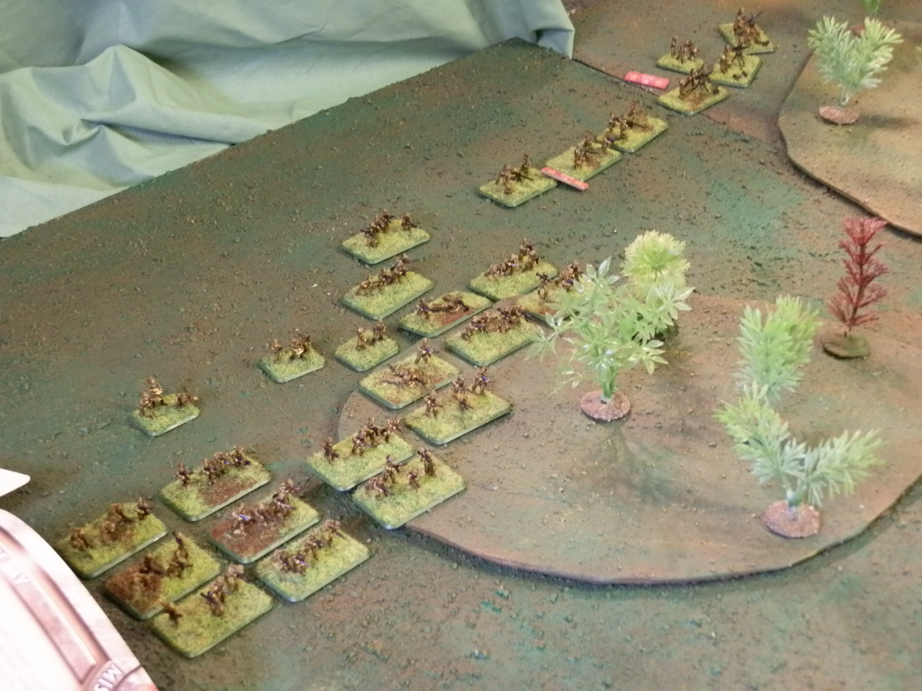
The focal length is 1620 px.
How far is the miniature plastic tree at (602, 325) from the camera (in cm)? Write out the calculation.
Edge pixels: (674, 238), (558, 387)
True size ~ 9.8 cm
Size in pixels = sqrt((674 - 558)**2 + (387 - 238)**2) = 189 px
Depth = focal length * true size / size in pixels = 1620 * 9.8 / 189 = 84.0 cm
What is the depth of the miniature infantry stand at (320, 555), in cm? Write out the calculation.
Edge pixels: (269, 587), (350, 536)
True size ~ 4.5 cm
Size in pixels = sqrt((350 - 269)**2 + (587 - 536)**2) = 96 px
Depth = focal length * true size / size in pixels = 1620 * 4.5 / 96 = 75.9 cm
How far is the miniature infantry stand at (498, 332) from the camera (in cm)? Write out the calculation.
Edge pixels: (454, 353), (525, 315)
True size ~ 4.5 cm
Size in pixels = sqrt((525 - 454)**2 + (353 - 315)**2) = 81 px
Depth = focal length * true size / size in pixels = 1620 * 4.5 / 81 = 90.0 cm
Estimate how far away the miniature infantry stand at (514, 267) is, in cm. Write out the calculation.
Edge pixels: (471, 289), (532, 244)
True size ~ 4.5 cm
Size in pixels = sqrt((532 - 471)**2 + (289 - 244)**2) = 76 px
Depth = focal length * true size / size in pixels = 1620 * 4.5 / 76 = 95.9 cm
